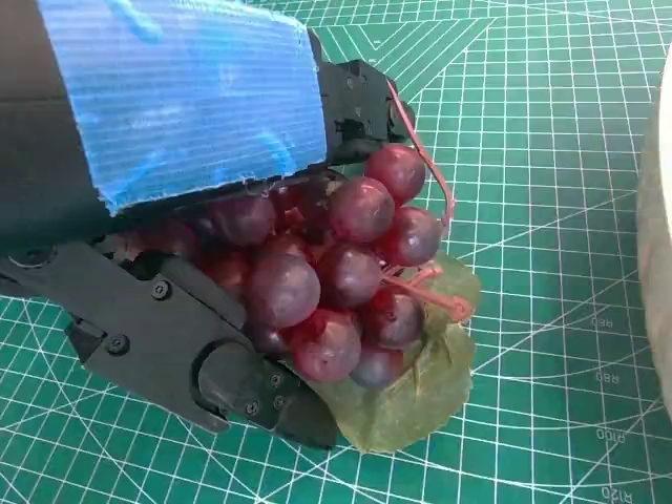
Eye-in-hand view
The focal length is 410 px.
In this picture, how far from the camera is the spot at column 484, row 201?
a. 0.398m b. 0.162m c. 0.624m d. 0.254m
b
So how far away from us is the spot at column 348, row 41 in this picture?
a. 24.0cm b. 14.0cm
a
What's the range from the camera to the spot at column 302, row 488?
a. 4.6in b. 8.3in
a
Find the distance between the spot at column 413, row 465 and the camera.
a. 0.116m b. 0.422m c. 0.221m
a
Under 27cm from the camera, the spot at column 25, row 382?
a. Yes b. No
a
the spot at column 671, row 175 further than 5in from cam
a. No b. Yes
a
